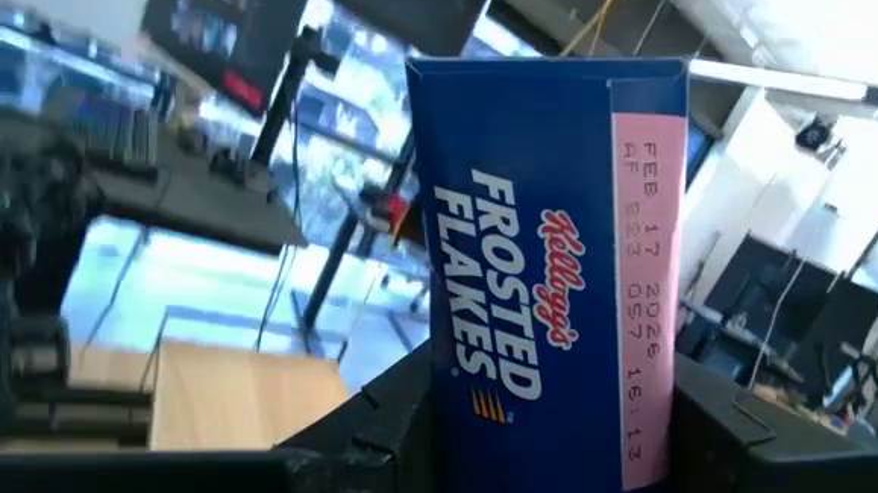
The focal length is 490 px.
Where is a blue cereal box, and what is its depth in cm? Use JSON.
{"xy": [551, 135], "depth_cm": 6.8}
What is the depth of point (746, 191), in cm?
422.9
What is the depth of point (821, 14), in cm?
312.9
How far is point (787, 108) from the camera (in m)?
4.021
